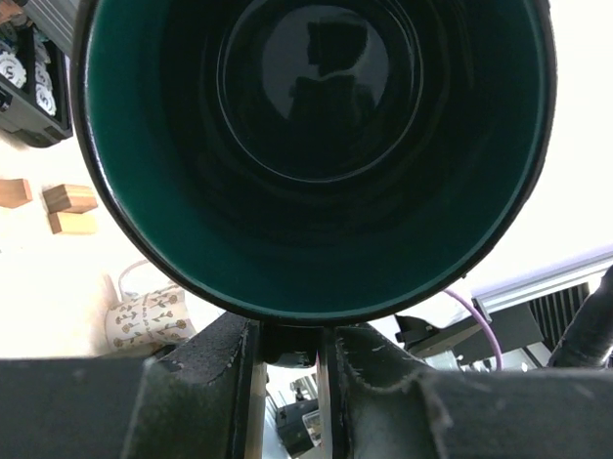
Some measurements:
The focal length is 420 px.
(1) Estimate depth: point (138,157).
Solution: approx. 100 millimetres
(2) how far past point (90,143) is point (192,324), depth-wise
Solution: approx. 427 millimetres
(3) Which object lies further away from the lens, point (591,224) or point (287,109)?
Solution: point (591,224)
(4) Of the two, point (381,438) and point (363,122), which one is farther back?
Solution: point (363,122)
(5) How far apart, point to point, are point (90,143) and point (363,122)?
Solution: approx. 79 millimetres
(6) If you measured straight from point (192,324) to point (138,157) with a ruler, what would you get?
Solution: approx. 444 millimetres
